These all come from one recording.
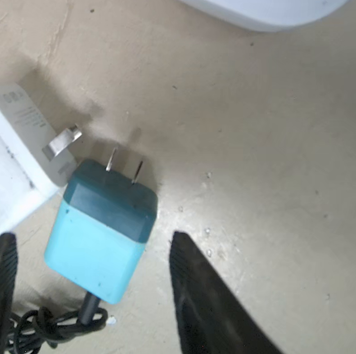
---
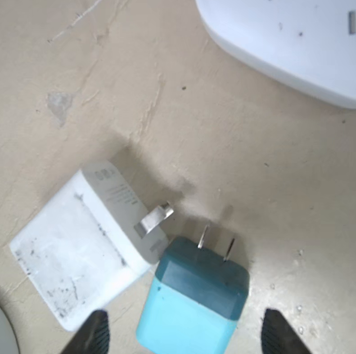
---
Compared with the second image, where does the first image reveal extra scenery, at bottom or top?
bottom
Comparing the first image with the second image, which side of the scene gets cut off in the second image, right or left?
right
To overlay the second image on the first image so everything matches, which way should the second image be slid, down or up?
up
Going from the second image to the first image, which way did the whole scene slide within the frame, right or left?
left
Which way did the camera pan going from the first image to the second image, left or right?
left
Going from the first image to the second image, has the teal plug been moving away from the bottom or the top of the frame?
the top
